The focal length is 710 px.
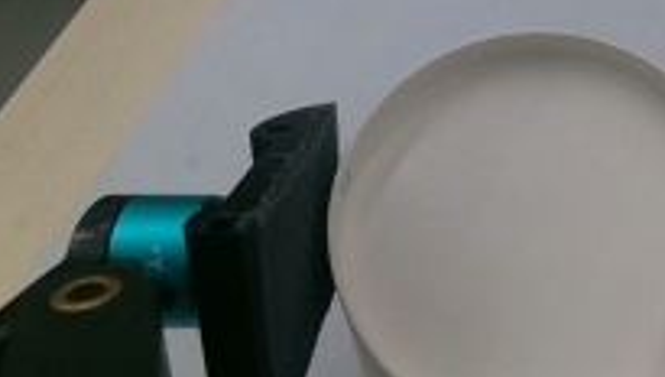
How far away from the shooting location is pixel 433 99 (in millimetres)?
84

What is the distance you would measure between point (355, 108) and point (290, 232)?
0.222m

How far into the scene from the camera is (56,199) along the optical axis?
31.8cm

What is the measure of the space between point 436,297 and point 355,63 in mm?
243

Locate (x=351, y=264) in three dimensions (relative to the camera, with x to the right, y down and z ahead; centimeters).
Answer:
(0.2, 0.8, 8.0)

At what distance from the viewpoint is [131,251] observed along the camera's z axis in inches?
3.31

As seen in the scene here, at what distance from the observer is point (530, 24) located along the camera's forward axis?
11.83 inches

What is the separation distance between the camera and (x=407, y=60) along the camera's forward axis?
1.003 feet

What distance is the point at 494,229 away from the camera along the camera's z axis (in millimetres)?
77

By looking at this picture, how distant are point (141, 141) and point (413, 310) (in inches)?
10.09

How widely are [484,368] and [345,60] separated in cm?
25.1

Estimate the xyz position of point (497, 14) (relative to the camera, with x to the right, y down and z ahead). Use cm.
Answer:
(7.4, -7.8, 30.5)

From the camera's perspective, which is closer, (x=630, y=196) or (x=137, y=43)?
(x=630, y=196)

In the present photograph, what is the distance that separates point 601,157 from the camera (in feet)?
0.253

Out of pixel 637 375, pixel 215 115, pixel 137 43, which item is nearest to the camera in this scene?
pixel 637 375

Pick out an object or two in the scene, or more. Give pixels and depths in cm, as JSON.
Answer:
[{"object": "top cup", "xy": [549, 232], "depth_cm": 7.5}]

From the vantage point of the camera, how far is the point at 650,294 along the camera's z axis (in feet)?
0.233

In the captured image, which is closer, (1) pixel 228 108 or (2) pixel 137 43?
(1) pixel 228 108
